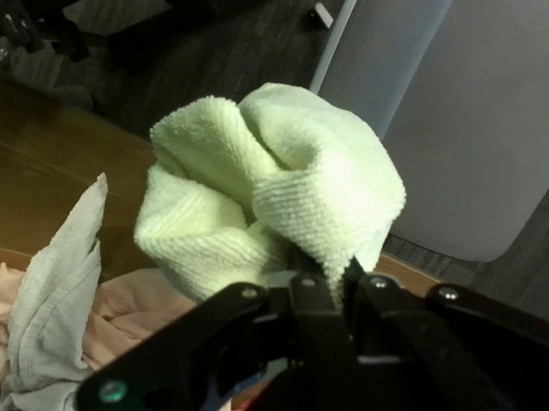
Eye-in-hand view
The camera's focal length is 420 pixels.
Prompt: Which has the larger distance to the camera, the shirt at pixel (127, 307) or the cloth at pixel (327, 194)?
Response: The shirt.

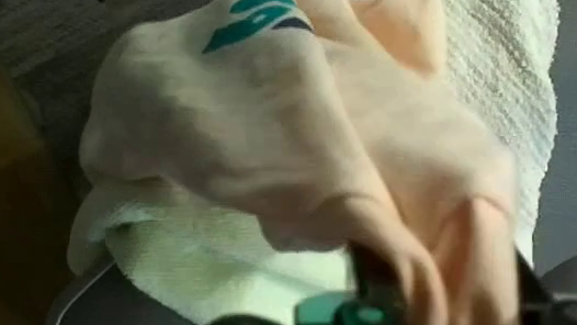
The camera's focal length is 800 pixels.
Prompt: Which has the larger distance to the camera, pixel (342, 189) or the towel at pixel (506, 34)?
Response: The towel at pixel (506, 34).

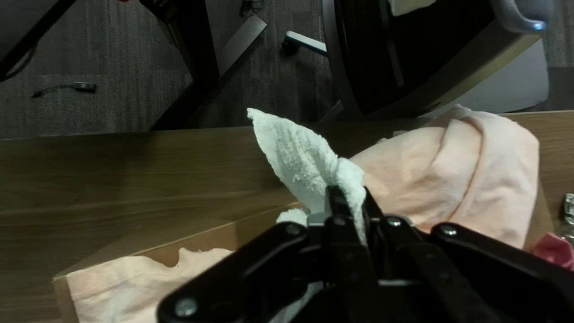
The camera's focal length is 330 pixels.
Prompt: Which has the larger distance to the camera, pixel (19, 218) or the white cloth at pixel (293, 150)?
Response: Pixel (19, 218).

